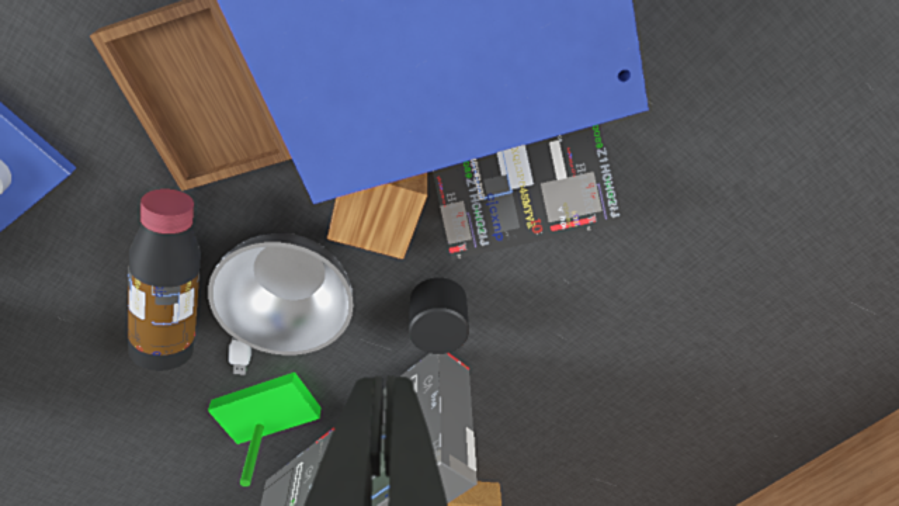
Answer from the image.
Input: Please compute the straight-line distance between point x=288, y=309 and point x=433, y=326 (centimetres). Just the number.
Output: 10.7
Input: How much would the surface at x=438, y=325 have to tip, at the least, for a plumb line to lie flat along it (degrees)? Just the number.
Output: 90
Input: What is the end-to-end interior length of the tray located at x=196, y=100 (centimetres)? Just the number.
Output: 9.0
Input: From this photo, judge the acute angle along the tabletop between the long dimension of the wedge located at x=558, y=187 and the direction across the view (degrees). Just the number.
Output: 14
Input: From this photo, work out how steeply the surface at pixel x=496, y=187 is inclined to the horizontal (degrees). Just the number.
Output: 32
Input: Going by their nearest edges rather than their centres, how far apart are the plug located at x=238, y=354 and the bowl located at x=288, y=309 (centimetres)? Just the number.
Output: 2.9
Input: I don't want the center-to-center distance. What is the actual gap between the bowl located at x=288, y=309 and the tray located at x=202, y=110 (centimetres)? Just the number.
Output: 4.1
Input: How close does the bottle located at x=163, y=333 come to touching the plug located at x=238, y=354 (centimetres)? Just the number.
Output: 2.4
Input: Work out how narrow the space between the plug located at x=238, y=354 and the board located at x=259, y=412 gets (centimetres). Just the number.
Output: 2.0
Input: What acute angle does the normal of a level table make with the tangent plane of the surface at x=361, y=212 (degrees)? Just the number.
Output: 90
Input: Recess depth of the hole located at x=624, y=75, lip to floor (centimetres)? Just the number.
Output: 1.0
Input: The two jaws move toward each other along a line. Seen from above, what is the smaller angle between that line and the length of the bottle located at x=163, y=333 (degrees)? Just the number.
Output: 75
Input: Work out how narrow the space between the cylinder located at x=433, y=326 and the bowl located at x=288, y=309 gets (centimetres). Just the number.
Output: 4.0
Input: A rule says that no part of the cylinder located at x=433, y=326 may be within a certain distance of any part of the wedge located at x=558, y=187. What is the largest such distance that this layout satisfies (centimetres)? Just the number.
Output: 3.9
